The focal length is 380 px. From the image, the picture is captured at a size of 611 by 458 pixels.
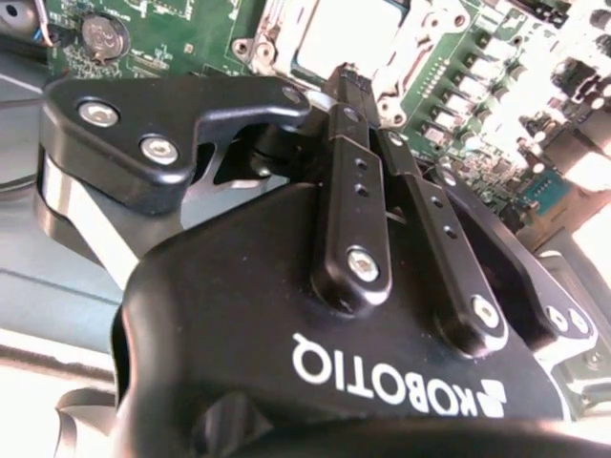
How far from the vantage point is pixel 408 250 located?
0.274 feet

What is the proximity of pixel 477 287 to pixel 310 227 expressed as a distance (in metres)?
0.034

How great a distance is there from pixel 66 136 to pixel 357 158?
6.1cm

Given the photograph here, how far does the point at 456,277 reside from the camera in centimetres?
7.2

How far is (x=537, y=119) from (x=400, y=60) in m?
0.089

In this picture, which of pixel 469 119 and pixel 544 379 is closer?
pixel 544 379

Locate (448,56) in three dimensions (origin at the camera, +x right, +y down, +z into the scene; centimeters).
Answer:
(7.4, -8.8, 19.3)

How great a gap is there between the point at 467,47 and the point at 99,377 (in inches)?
8.44

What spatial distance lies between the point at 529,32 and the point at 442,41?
42 millimetres

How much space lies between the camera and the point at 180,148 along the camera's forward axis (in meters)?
0.073

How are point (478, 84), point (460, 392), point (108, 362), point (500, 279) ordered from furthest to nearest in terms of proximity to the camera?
point (478, 84) > point (108, 362) > point (500, 279) > point (460, 392)

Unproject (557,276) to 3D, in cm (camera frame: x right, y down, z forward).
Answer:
(13.8, 2.6, 20.6)

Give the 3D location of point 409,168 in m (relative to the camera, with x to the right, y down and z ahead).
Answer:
(0.029, -0.017, 0.107)

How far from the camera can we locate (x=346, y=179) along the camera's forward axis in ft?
0.274

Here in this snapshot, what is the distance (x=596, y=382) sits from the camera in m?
0.161

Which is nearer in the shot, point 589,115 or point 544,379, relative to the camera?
point 544,379

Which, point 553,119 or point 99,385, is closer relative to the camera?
point 99,385

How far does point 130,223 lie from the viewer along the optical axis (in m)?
0.069

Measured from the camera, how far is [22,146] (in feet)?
0.578

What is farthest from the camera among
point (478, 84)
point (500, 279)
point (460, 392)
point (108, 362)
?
point (478, 84)

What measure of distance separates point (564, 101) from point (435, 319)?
0.199m

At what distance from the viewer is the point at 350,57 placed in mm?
189

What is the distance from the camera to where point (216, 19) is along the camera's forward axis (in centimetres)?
18.7
